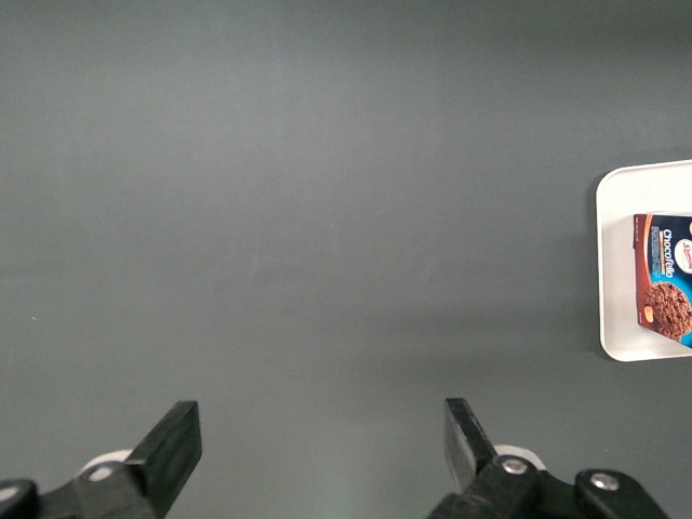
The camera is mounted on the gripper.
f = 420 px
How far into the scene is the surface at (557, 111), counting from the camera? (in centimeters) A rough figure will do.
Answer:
It's about 54 cm away.
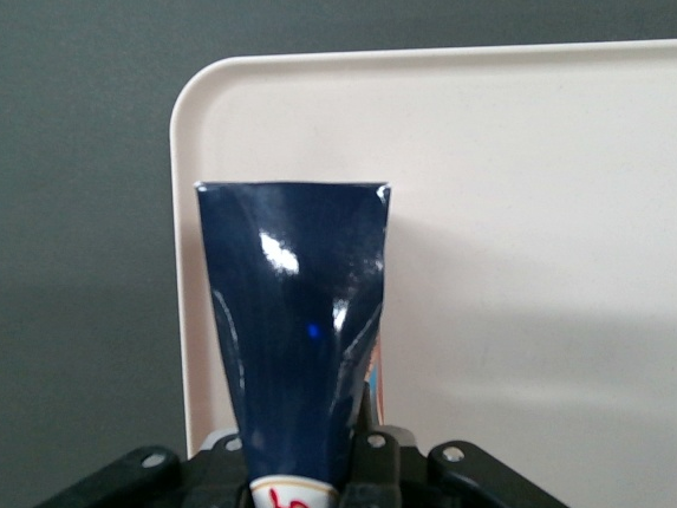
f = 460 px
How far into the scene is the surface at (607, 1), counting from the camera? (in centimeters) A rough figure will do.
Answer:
It's about 20 cm away.
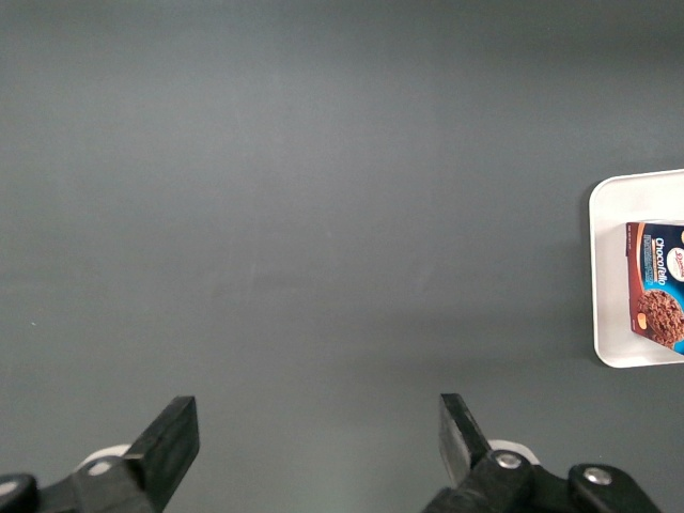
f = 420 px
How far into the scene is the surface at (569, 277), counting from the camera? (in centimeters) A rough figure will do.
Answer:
It's about 57 cm away.
